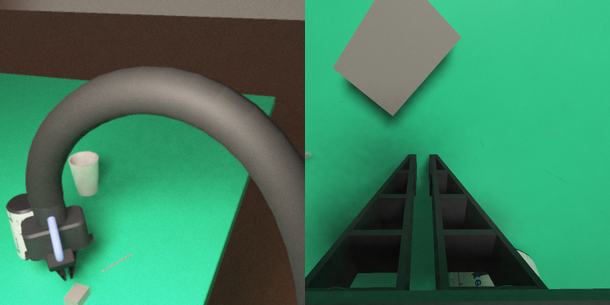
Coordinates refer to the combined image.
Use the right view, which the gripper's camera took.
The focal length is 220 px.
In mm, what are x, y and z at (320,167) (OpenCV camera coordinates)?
(-82, 9, 119)

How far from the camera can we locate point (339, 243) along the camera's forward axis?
0.06 metres

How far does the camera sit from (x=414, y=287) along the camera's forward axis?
196 mm

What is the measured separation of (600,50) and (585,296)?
98 mm

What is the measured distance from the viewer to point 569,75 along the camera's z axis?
105 millimetres

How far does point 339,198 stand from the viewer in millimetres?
133

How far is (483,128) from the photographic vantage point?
0.12 m

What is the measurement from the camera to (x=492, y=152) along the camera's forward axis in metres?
0.12

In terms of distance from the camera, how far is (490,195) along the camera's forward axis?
14.1cm

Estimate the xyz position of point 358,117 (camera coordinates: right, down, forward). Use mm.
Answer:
(-51, -18, 105)

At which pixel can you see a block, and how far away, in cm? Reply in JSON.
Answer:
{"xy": [396, 50], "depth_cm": 7.5}

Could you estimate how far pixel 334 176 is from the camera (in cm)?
12.4
